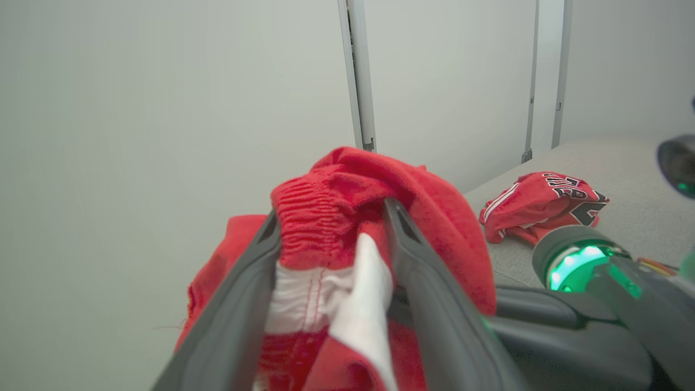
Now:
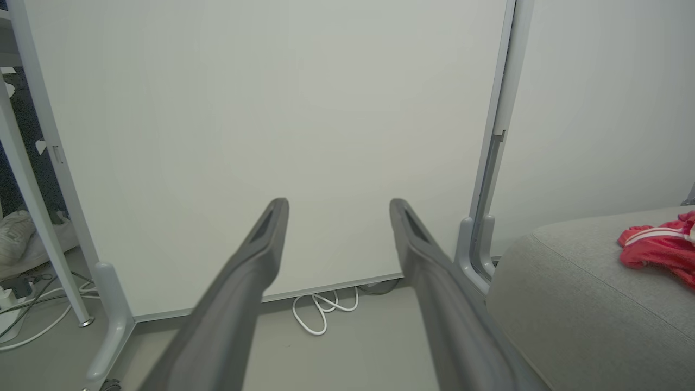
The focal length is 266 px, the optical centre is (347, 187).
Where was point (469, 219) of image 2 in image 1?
hidden
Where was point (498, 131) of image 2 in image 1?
[367, 141]
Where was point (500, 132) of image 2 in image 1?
[369, 141]
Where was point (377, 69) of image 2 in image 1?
[227, 106]
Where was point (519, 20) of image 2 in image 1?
[358, 37]
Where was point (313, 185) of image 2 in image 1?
[189, 247]
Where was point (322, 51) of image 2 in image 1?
[154, 100]
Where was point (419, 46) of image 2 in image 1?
[267, 76]
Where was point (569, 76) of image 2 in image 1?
[414, 79]
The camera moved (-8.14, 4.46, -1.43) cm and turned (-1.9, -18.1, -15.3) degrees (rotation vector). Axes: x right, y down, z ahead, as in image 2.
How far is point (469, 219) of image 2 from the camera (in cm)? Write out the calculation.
In image 1: hidden, so can't triangulate
Depth: about 80.9 cm
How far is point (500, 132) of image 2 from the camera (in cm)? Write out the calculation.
In image 1: (369, 141)
Lens distortion: small
Corrected for the turn = (369, 141) rotated by (1.9, 18.1, 15.3) degrees = (473, 147)
Parallax in x = 473 - 500 = -27 px
Pixels from centre = 473 - 347 = 126 px
Depth = (focal length * move right - pixels from centre * move ahead) / parallax = (266 * (-8.14) - 126 * (-1.43)) / (-27) = (-2165.24 - (-180.18)) / (-27) = -1985.06 / (-27) = 73.5 cm
